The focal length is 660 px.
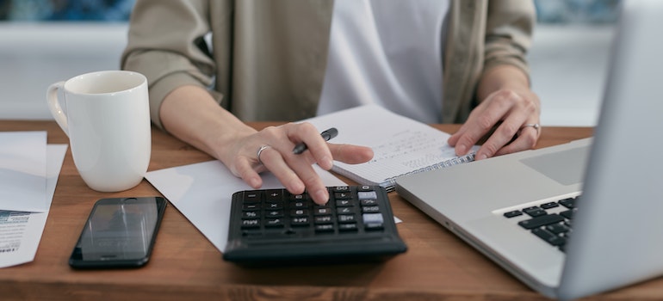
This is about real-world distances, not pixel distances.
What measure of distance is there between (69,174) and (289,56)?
53cm

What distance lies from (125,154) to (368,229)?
30 centimetres

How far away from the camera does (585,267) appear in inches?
19.6

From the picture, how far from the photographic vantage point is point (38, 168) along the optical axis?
807 mm

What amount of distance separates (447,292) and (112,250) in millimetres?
299

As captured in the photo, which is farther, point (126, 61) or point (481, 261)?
point (126, 61)

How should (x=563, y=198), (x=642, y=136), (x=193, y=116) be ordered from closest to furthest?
(x=642, y=136)
(x=563, y=198)
(x=193, y=116)

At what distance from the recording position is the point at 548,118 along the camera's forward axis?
1.99 meters

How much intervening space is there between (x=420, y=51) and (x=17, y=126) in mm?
705

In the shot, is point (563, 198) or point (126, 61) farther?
point (126, 61)

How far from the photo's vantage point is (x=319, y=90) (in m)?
1.22

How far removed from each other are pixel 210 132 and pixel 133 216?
20 centimetres

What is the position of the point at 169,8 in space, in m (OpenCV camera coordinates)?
(-0.26, -0.23, 1.05)

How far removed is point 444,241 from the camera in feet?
2.09

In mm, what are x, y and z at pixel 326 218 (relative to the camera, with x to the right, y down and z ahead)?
(-4, 62, 612)

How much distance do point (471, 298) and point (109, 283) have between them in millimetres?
303

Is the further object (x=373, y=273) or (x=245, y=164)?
(x=245, y=164)

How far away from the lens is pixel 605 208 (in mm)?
473

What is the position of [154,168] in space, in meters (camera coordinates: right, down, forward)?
(-0.22, 0.02, 0.81)

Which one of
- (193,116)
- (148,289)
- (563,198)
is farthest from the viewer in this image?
(193,116)

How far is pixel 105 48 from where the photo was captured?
2.10m

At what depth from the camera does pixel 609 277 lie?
52cm

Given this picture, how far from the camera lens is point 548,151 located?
32.3 inches
